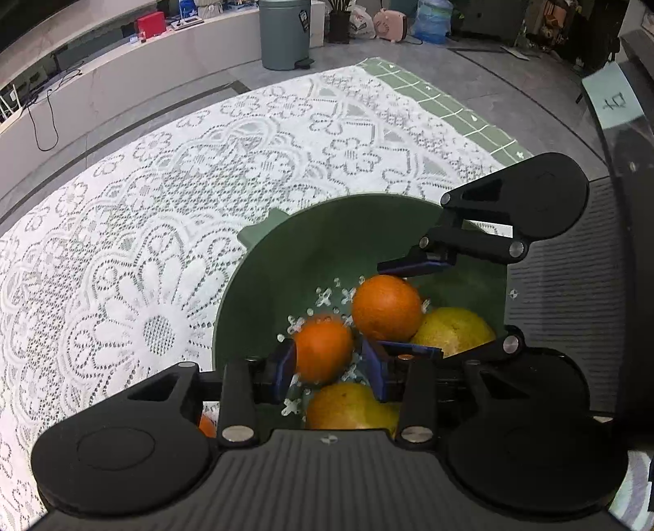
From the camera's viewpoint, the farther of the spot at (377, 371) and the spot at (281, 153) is the spot at (281, 153).
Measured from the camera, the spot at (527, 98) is 55.9 in away.
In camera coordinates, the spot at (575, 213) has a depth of 3.4 in.
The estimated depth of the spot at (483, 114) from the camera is 47.0 in.
